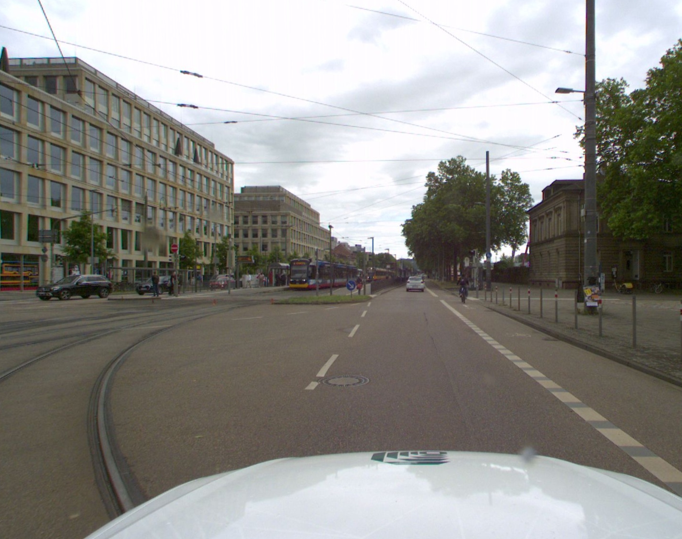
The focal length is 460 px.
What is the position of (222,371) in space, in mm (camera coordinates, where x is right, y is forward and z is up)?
(-1850, 7810, -1634)

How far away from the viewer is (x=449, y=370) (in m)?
7.57

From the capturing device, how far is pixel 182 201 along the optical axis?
76.0 meters

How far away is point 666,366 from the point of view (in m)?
7.22

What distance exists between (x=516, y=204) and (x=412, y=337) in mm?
55894

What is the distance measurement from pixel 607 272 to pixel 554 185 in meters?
11.8

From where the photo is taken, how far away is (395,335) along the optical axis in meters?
12.4

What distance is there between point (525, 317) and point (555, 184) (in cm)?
3768

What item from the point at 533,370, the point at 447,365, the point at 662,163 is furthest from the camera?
the point at 662,163

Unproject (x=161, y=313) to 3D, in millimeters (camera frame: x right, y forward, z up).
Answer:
(-7326, 20691, -1852)

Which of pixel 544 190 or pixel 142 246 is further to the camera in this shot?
pixel 142 246

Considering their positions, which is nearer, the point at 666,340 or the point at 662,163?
the point at 666,340

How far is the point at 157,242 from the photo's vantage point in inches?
2706

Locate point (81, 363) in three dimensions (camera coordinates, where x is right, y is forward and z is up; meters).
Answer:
(-4.55, 9.02, -1.66)

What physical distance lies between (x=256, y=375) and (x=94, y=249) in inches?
1685

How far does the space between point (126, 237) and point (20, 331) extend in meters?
51.4

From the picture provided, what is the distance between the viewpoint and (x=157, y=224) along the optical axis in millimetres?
68813

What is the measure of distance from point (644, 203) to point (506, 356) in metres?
32.7

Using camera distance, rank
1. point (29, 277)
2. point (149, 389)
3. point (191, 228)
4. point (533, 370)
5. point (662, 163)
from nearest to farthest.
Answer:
1. point (149, 389)
2. point (533, 370)
3. point (662, 163)
4. point (29, 277)
5. point (191, 228)

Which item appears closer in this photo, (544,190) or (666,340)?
(666,340)

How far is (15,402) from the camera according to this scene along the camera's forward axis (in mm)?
6245

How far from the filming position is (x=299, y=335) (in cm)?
1268

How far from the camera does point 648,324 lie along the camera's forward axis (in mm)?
12898
